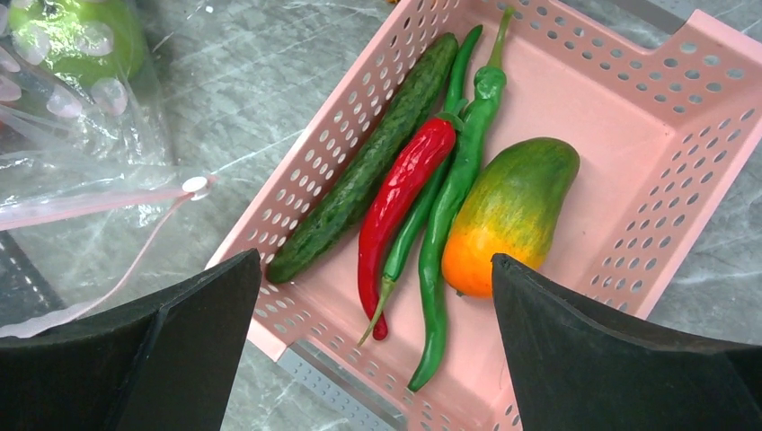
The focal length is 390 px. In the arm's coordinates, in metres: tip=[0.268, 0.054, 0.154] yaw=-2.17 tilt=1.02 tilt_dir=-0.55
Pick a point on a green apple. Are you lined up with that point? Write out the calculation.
Green apple: at (77, 36)
Spot straight below the gripper: (394, 266)
Error right in the image ~ -0.235 m
Error up in the image ~ 0.168 m
Image right, in the arm's axes = (cos(yaw), sin(yaw)) = (cos(-2.17), sin(-2.17)) = (-0.564, -0.826)
Image up, in the arm's axes = (-sin(yaw), cos(yaw)) = (0.826, -0.564)
Move = error right * image right + error up * image up = -0.235 * (-0.564, -0.826) + 0.168 * (0.826, -0.564) = (0.271, 0.099) m
New position = tip + move = (0.268, 0.054) + (0.271, 0.099) = (0.539, 0.153) m
Distance to move = sqrt(0.271**2 + 0.099**2) = 0.289 m
Lined up (within 0.02 m)? 0.289 >= 0.02, so no
